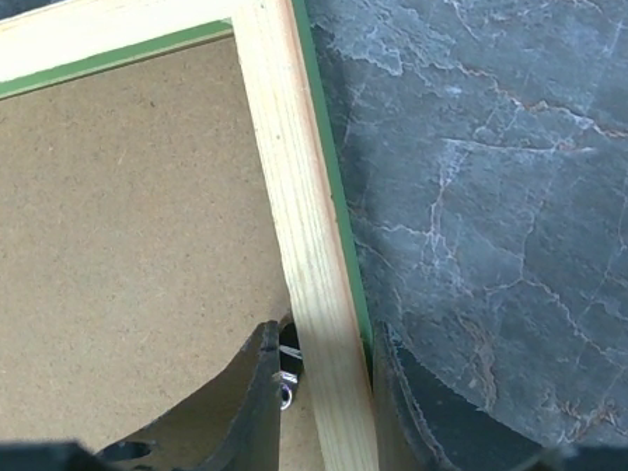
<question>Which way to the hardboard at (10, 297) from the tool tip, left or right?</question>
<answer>Left.</answer>
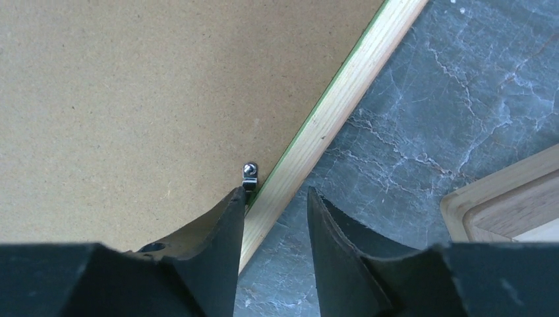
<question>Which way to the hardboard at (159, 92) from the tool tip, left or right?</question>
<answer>Left.</answer>
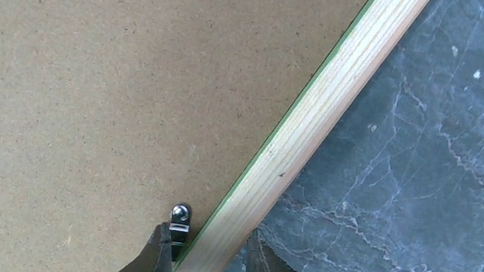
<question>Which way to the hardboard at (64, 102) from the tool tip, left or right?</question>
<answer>Left.</answer>
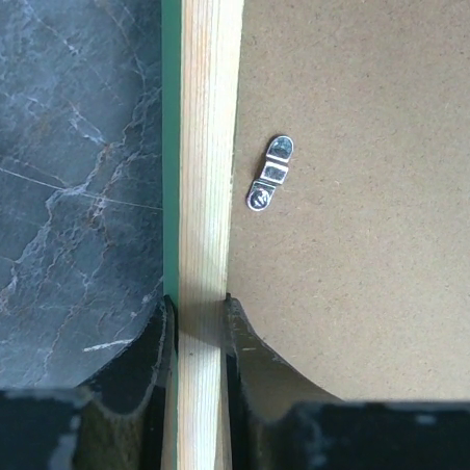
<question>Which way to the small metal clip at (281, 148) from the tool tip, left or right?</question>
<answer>Right.</answer>
